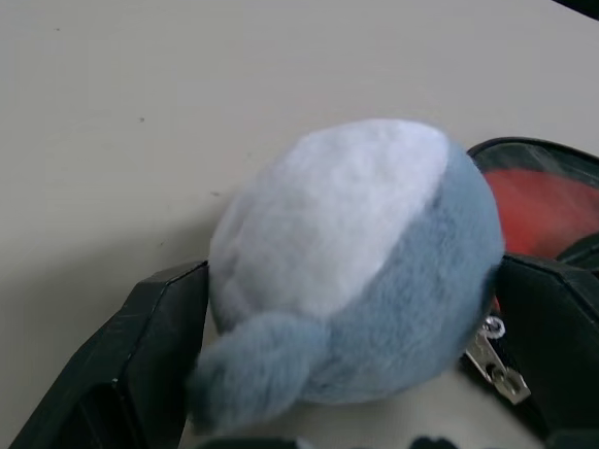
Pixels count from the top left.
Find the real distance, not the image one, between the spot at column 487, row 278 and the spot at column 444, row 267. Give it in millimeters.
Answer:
My estimate is 16 millimetres.
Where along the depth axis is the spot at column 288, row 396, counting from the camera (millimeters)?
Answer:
Around 66 millimetres.
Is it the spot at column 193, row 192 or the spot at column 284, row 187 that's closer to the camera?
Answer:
The closer one is the spot at column 284, row 187.
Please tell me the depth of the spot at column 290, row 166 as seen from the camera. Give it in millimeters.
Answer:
88 millimetres or so.
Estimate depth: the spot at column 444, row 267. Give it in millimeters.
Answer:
It's roughly 78 millimetres from the lens.
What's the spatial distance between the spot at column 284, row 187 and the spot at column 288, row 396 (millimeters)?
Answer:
Straight line: 40 millimetres.
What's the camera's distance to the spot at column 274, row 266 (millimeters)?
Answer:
76 millimetres from the camera.
